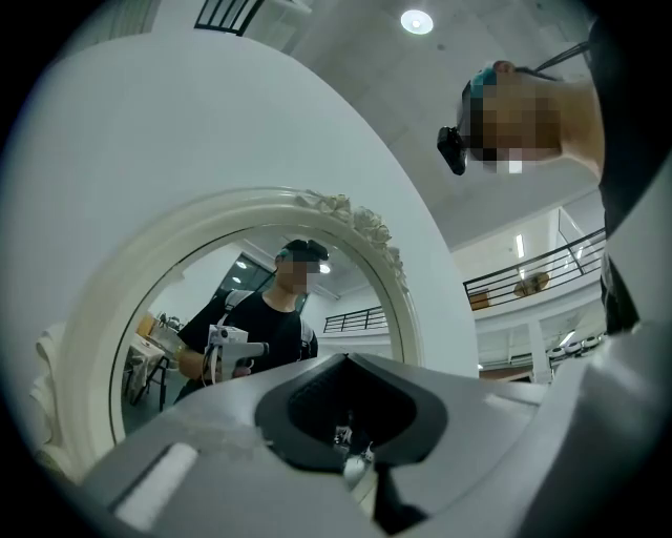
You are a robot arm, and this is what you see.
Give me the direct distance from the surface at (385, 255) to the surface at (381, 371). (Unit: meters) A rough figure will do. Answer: About 0.28 meters.
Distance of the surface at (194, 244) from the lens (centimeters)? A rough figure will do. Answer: About 14 centimeters.
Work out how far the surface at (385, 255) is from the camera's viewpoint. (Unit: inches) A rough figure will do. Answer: About 13 inches.
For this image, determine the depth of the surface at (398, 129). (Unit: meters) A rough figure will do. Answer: About 2.59 meters.
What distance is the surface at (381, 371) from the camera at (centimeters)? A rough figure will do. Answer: About 8 centimeters.
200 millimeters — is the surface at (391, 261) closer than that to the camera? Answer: No.
